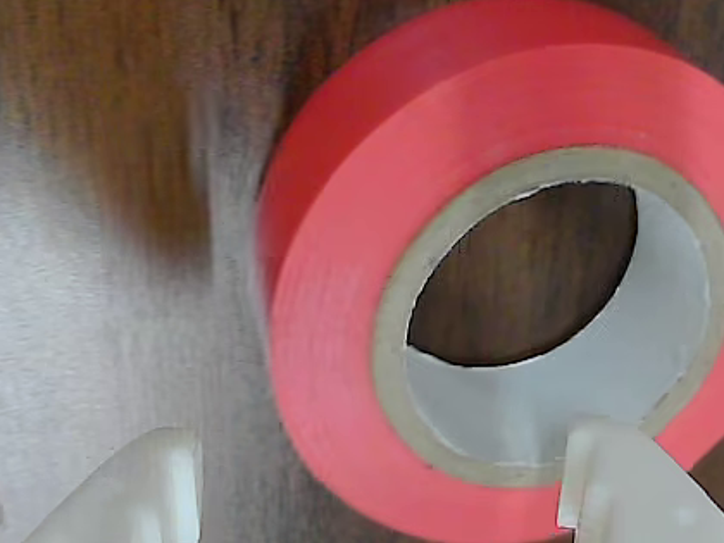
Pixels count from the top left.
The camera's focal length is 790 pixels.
From the tape located at (x=524, y=262) to point (x=156, y=243) it is 0.069 m.
For point (x=581, y=66) versus the tape located at (x=524, y=262), closer to the camera is point (x=581, y=66).
From the lens, point (x=214, y=269) is about 0.140 m away.
The estimated distance from point (x=326, y=281) to point (x=214, y=269) is 0.037 m.
The distance from the camera to point (x=383, y=404) is 0.121 m.
